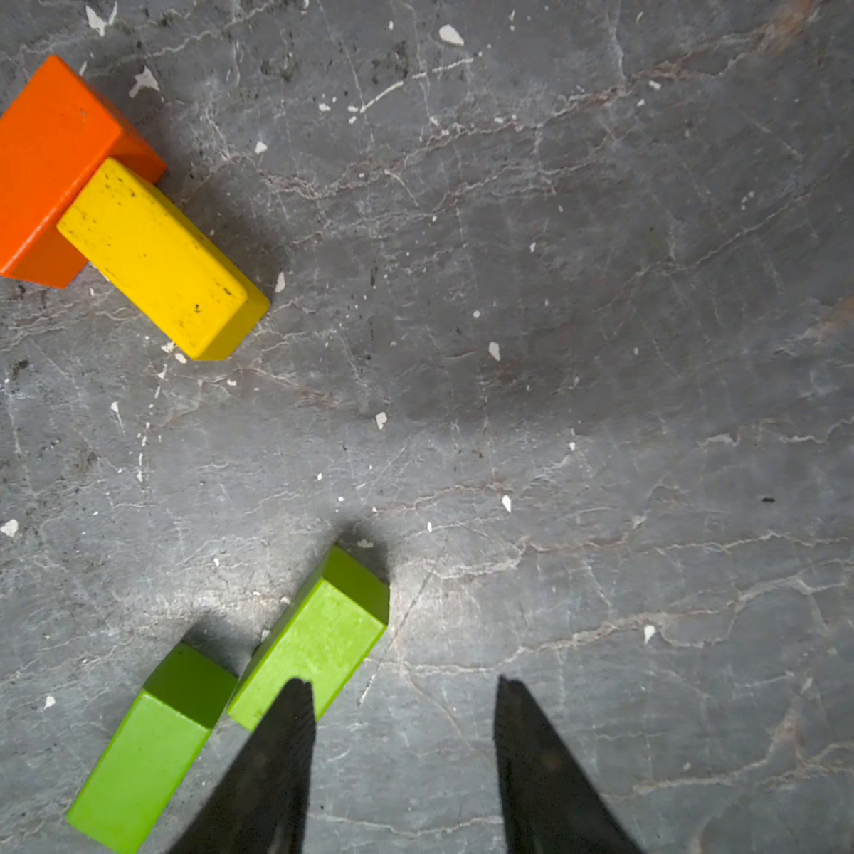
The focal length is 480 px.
For a straight-on approach to the yellow block near [129, 229], shift the end effector 0.091 m to the left and 0.073 m up.
To land the fingertips on the orange block near [58, 132], translate the gripper 0.111 m to the left, 0.098 m up and 0.106 m forward.
For alignment with the green block near [333, 624], the direction of travel is left.
Along where the gripper points, the separation between its tips and the green block near [333, 624] is 0.058 m.
Along the camera's viewing axis, the yellow block near [129, 229] is 0.152 m out.
